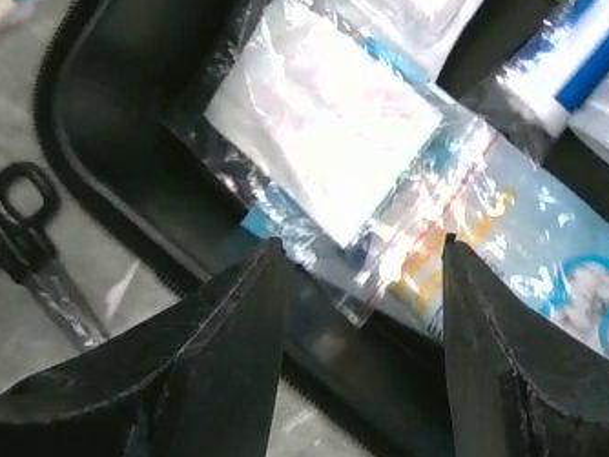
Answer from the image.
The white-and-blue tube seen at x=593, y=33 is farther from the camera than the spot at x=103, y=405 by 17 cm.
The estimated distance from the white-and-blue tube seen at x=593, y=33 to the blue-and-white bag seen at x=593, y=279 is 9 cm.
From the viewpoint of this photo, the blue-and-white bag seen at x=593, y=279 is 26 cm away.
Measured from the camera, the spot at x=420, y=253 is 27 cm away.
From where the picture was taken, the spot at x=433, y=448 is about 23 cm away.
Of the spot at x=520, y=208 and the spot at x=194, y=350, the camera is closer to the spot at x=194, y=350.
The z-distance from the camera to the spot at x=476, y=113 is 27 cm.
